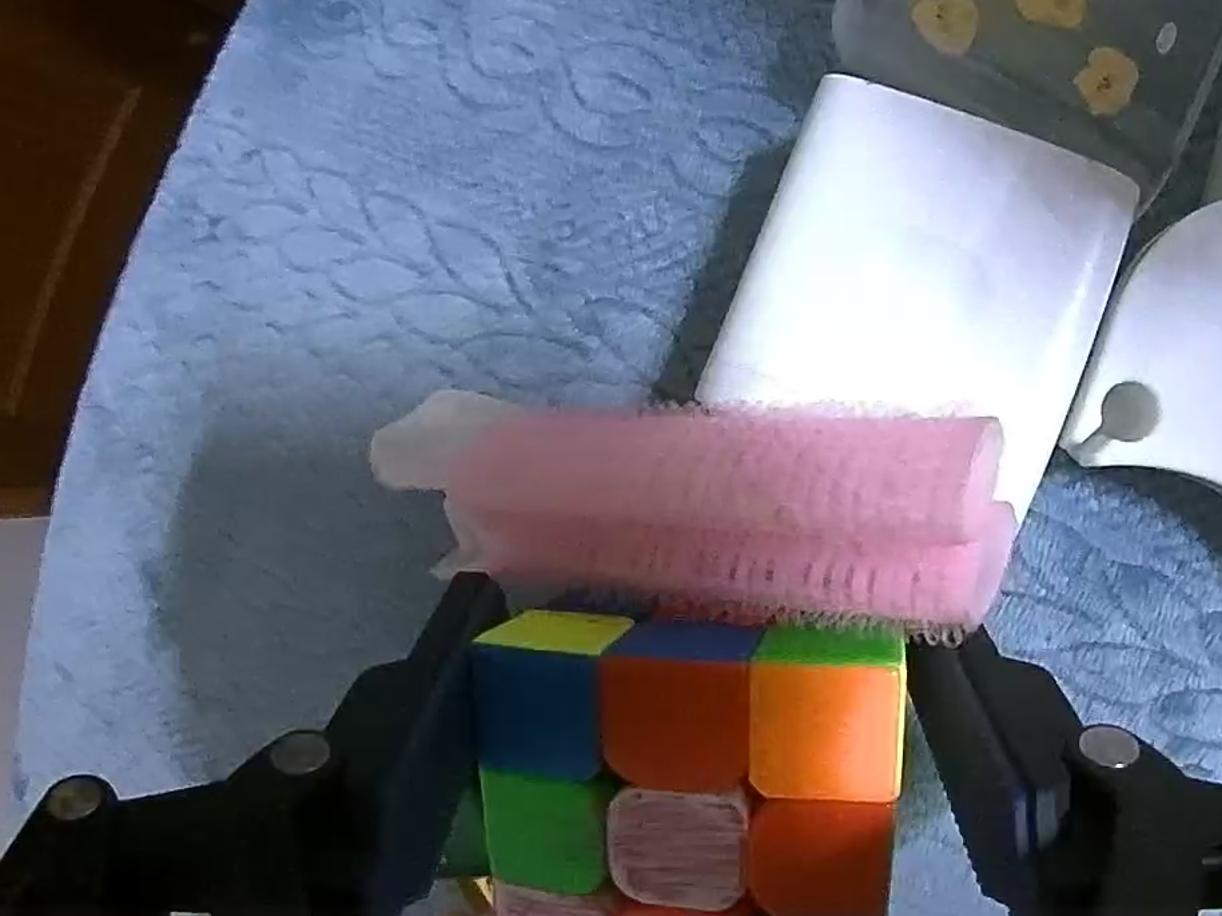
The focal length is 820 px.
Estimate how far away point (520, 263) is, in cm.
15.9
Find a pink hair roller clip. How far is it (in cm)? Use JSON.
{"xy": [723, 509], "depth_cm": 9.7}
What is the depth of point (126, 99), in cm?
85.2
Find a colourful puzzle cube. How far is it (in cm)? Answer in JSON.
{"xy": [683, 803], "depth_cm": 8.9}
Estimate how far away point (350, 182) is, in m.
0.173
